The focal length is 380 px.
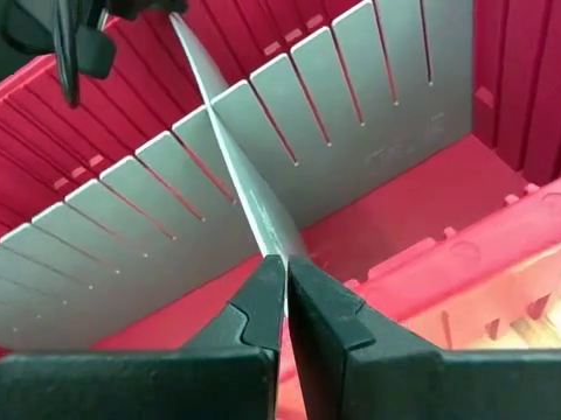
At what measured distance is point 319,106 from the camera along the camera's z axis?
0.894ft

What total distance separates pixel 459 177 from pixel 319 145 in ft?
0.488

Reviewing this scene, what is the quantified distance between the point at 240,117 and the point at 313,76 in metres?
0.055

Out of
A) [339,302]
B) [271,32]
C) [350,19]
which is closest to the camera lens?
[339,302]

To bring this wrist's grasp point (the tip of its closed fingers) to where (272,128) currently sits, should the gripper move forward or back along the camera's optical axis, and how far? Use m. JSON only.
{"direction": "forward", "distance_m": 0.158}

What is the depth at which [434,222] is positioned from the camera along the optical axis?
0.350 metres

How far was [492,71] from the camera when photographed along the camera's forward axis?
11.90 inches

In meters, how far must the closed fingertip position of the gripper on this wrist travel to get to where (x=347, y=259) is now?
0.257

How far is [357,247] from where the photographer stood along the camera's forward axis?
0.361 meters

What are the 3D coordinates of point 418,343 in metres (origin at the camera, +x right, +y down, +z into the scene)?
(0.022, 0.022, 0.062)

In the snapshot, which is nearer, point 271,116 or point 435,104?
point 271,116

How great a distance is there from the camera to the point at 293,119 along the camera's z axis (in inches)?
10.67

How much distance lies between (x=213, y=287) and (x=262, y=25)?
26.1 cm

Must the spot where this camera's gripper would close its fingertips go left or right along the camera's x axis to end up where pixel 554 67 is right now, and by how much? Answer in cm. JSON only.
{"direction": "right", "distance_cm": 16.9}

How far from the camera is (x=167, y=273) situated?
13.28 inches

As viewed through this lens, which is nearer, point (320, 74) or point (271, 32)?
point (320, 74)

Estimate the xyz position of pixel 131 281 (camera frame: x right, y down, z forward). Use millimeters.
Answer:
(-131, 63, 325)

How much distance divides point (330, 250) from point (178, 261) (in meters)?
0.143

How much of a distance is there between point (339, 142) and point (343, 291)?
9.51 inches

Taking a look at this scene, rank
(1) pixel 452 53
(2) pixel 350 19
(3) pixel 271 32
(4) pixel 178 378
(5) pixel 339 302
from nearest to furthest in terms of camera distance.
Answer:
(4) pixel 178 378
(5) pixel 339 302
(2) pixel 350 19
(1) pixel 452 53
(3) pixel 271 32

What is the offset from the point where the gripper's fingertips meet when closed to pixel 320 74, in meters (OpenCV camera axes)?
(0.023, -0.109, 0.143)

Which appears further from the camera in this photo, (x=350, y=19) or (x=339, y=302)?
(x=350, y=19)

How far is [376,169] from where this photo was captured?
14.12 inches

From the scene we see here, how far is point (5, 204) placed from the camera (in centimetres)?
36.5

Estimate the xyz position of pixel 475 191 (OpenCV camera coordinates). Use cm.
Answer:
(17.4, -1.6, 35.0)

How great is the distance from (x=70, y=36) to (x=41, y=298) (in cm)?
20.2

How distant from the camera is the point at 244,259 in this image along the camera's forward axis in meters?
0.368
